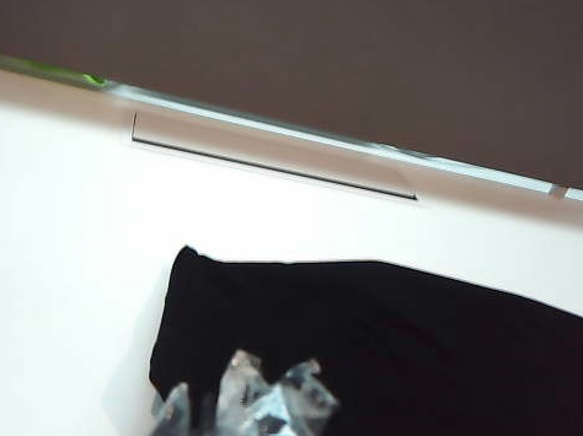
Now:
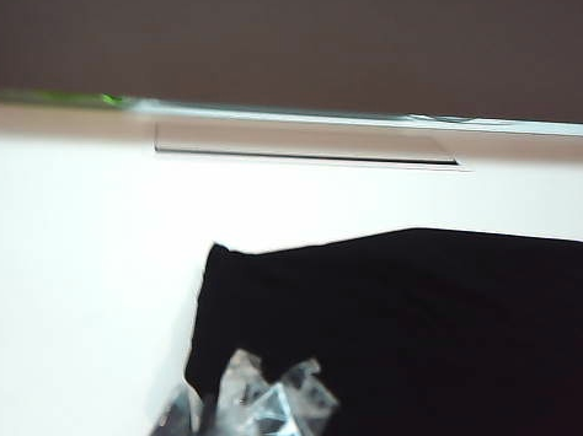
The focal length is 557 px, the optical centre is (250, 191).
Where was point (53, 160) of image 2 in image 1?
[28, 134]
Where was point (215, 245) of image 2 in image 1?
[186, 247]
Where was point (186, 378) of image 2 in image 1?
[150, 380]
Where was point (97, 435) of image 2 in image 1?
[55, 425]
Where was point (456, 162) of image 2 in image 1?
[416, 198]
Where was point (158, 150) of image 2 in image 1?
[134, 140]
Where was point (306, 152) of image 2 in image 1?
[278, 166]
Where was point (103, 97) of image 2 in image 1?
[85, 76]
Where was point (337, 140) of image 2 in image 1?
[308, 158]
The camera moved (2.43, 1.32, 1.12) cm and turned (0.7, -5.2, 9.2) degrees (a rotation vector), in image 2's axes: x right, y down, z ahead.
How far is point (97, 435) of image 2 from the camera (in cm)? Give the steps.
Same point in image 1: (55, 425)
Lens distortion: small
With the camera's turn undone = (55, 425) rotated by (-0.7, 5.2, -9.2) degrees = (148, 451)
Shift in x = 148 - 97 = 51 px
Pixels from centre = 148 - 250 = -102 px
Depth = (focal length × move right - pixels from centre × move ahead) / shift = (557 × 2.43 - (-102) × 1.12) / 51 = (1353.51 - (-114.24)) / 51 = 1467.75 / 51 = 28.8 cm
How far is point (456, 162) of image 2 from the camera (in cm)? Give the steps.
Same point in image 1: (416, 198)
Lens distortion: small
With the camera's turn undone = (416, 198) rotated by (-0.7, 5.2, -9.2) degrees = (472, 173)
Shift in x = 472 - 456 = 16 px
Pixels from centre = 472 - 250 = 222 px
Depth = (focal length × move right - pixels from centre × move ahead) / shift = (557 × 2.43 - 222 × 1.12) / 16 = (1353.51 - 248.64) / 16 = 1104.87 / 16 = 69.1 cm
